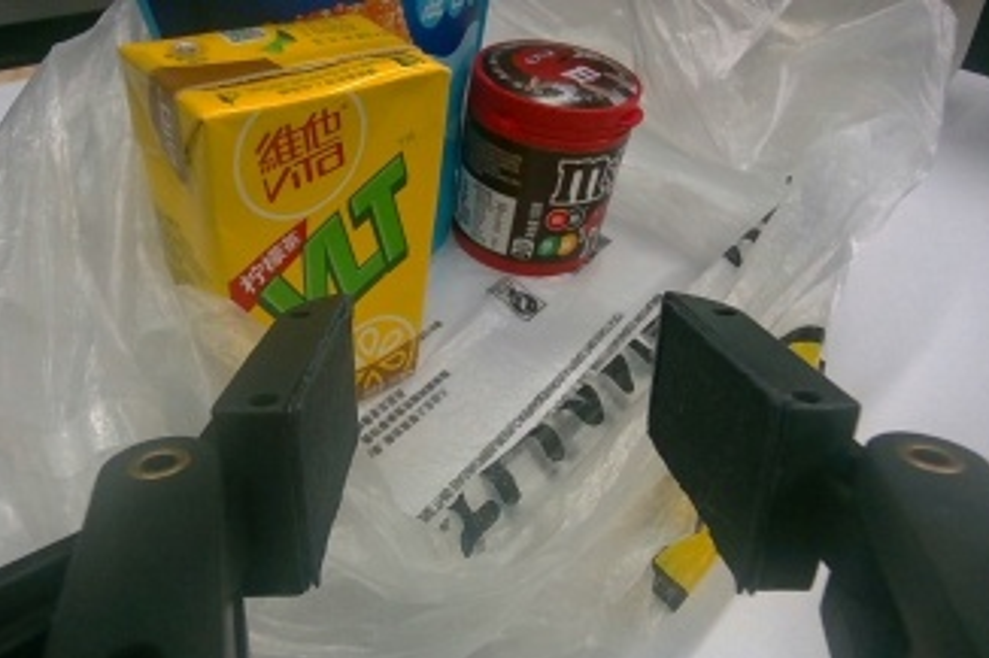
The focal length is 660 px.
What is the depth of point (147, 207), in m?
0.15
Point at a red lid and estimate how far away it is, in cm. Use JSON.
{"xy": [556, 92], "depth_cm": 23.3}
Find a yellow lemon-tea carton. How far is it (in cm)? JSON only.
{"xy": [292, 168], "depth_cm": 14.6}
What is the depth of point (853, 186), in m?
0.21
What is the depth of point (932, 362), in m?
0.27
